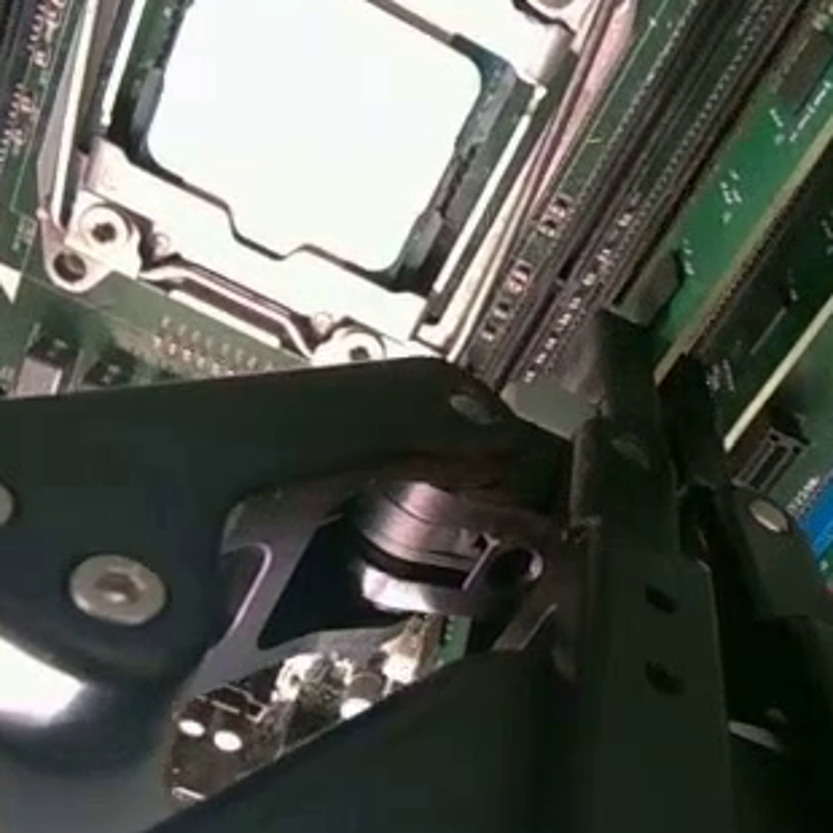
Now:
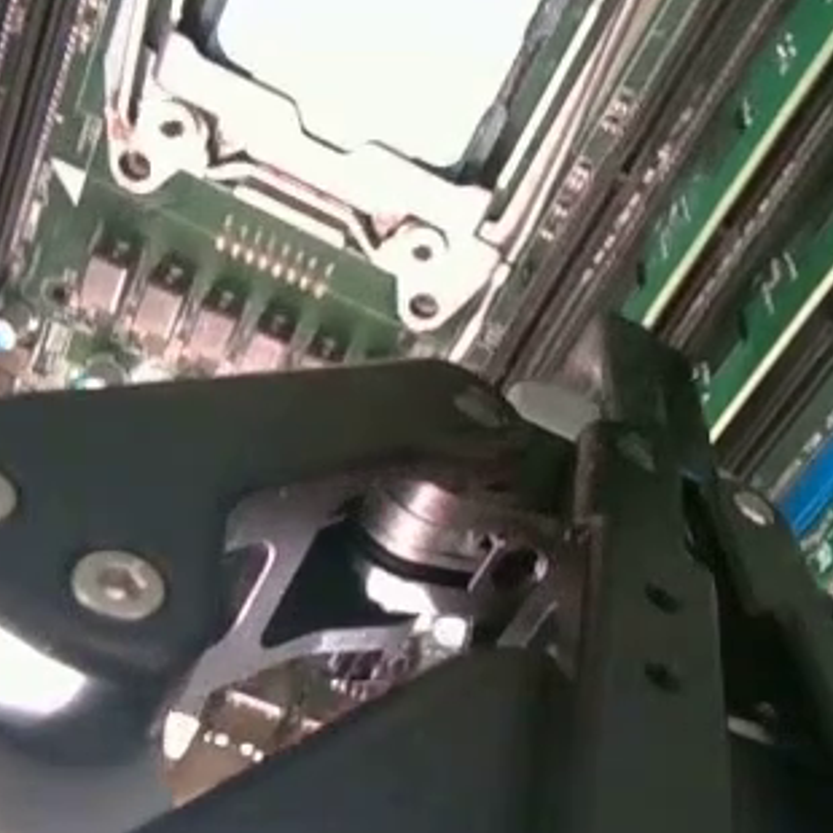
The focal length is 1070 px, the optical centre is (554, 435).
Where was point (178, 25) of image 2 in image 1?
[108, 132]
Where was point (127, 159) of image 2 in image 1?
[62, 261]
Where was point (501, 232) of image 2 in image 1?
[440, 334]
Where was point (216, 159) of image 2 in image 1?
[150, 262]
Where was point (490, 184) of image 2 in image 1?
[426, 288]
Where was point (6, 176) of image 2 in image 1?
out of view
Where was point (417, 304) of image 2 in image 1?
hidden
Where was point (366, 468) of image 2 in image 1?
on the gripper
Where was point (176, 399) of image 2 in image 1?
on the gripper
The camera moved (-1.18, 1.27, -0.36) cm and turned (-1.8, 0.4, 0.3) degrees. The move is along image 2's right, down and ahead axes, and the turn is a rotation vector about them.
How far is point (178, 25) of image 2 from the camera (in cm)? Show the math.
Match in image 1: (108, 132)
Lens distortion: small
With the camera's turn undone = (108, 132) rotated by (1.8, -0.4, -0.3) degrees = (93, 97)
Shift in x = 93 - 178 = -85 px
Pixels from centre = 93 - 554 = -461 px
Depth = (focal length * move right - pixels from centre * move ahead) / shift = (1070 * (-1.18) - (-461) * (-0.36)) / (-85) = (-1262.6 - 165.96) / (-85) = -1428.56 / (-85) = 16.8 cm
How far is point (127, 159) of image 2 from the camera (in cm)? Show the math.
Match in image 1: (62, 261)
Lens distortion: small
With the camera's turn undone = (62, 261) rotated by (1.8, -0.4, -0.3) degrees = (49, 228)
Shift in x = 49 - 127 = -78 px
Pixels from centre = 49 - 554 = -505 px
Depth = (focal length * move right - pixels from centre * move ahead) / shift = (1070 * (-1.18) - (-505) * (-0.36)) / (-78) = (-1262.6 - 181.8) / (-78) = -1444.4 / (-78) = 18.5 cm
